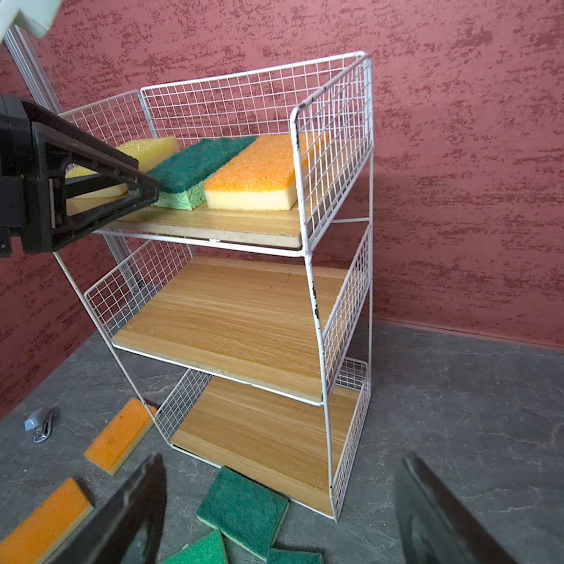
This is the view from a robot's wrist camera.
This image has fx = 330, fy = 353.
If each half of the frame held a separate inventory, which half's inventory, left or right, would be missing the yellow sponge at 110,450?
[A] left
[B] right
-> B
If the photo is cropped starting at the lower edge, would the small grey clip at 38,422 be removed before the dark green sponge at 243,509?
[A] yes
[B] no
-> B
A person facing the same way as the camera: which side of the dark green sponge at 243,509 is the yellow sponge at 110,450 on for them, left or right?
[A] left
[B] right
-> A
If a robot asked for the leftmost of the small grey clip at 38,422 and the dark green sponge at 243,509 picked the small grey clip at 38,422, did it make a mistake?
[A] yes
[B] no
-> B
